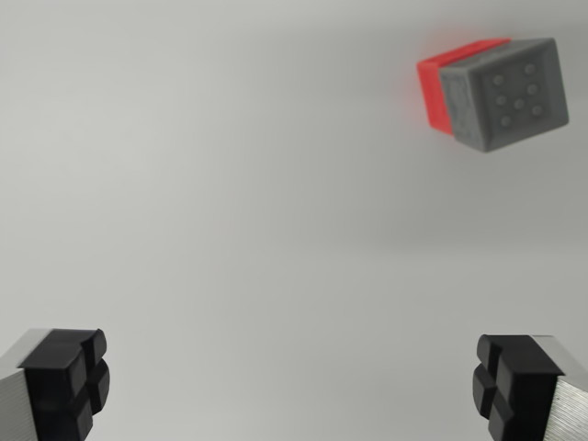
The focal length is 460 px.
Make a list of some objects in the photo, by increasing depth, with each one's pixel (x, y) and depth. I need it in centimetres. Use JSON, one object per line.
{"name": "gray block", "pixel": [499, 96], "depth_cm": 28.9}
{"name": "red block", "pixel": [428, 73], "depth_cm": 35.6}

